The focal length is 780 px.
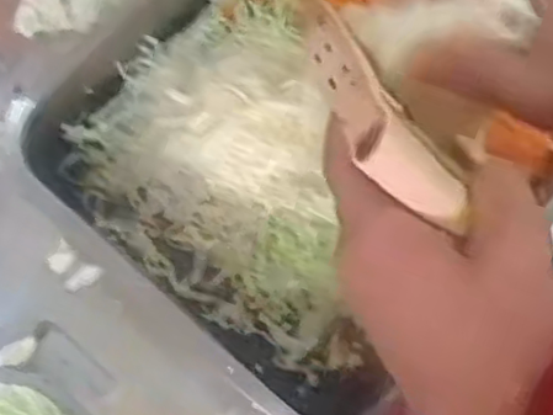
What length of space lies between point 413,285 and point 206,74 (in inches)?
12.07

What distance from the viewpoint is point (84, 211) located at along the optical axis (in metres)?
0.588

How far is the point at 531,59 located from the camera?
1.227 feet

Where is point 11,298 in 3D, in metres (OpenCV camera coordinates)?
(-0.205, 0.071, 0.588)

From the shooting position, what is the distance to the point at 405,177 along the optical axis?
1.033 ft

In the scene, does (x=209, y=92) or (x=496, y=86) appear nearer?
(x=496, y=86)

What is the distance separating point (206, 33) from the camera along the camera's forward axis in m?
0.635

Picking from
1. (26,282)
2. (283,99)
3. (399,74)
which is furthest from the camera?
(26,282)

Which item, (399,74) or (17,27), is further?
(17,27)

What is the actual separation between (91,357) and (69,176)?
0.140 meters

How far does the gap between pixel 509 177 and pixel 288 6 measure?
36.3 cm

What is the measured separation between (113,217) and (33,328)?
105 millimetres

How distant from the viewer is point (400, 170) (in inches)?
12.37

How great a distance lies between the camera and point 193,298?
1.917ft

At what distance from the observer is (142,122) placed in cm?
59.6

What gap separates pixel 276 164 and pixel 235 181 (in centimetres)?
3.7

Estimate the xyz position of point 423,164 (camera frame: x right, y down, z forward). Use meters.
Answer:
(0.058, -0.017, 0.317)

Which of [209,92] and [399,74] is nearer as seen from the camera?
[399,74]

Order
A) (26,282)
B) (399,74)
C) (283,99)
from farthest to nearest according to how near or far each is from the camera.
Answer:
(26,282) > (283,99) > (399,74)

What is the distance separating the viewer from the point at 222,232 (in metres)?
0.586

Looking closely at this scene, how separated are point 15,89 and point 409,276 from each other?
0.437m

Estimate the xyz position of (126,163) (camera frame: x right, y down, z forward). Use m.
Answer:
(-0.117, -0.035, 0.597)

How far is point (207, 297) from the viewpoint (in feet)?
1.921
